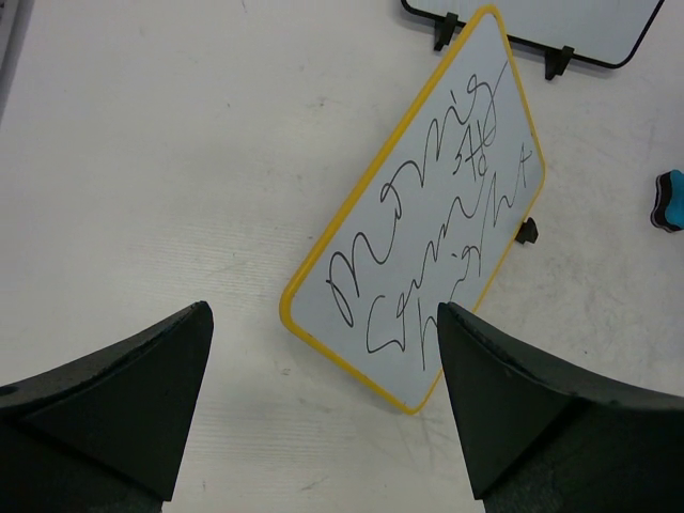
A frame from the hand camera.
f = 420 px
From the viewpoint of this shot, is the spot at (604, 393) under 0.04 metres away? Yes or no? no
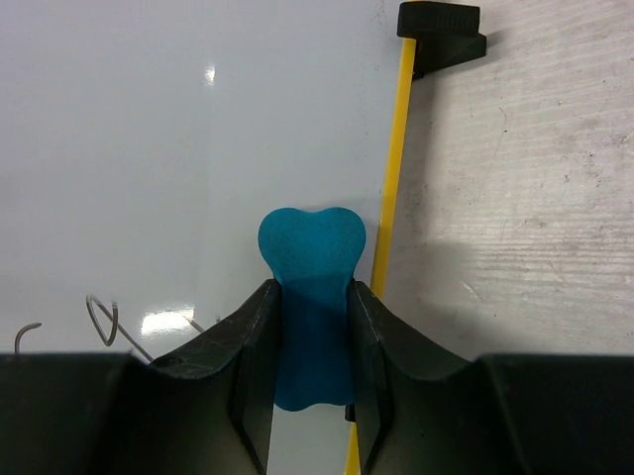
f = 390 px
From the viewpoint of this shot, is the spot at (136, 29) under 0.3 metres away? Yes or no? yes
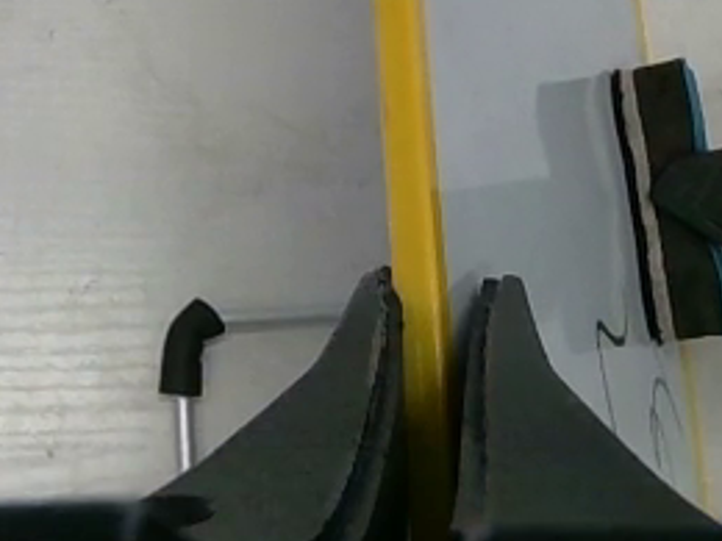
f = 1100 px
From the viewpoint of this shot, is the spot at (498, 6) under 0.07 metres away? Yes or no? no
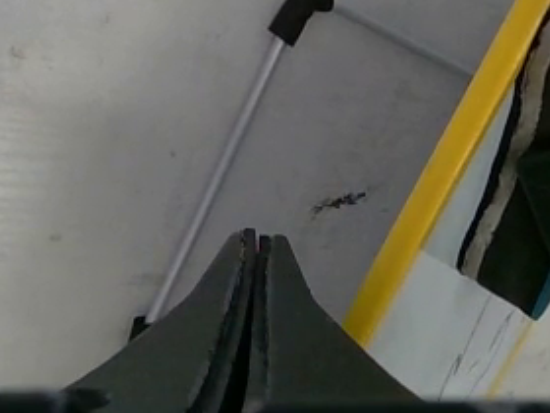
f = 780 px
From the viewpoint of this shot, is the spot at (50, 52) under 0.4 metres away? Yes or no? yes
